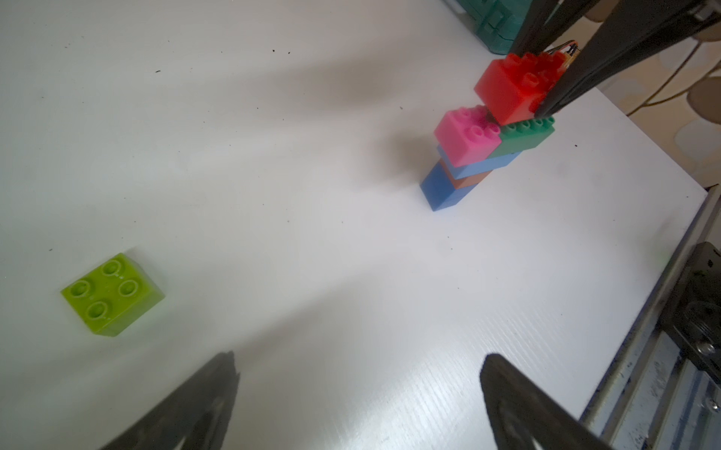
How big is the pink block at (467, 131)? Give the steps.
Physical size ≈ 3.9 cm
Edge pixels: (454, 110), (484, 159)
Size in the image = √((484 - 454)² + (159 - 110)²) = 57 px
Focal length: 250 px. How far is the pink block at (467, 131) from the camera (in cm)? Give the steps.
Distance = focal length × physical size / size in the image = 250 × 3.9 / 57 = 17.1 cm
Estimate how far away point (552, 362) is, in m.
0.215
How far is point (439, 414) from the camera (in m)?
0.177
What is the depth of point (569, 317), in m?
0.239
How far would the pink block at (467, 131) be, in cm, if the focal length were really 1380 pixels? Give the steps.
Distance = focal length × physical size / size in the image = 1380 × 3.9 / 57 = 94.4 cm
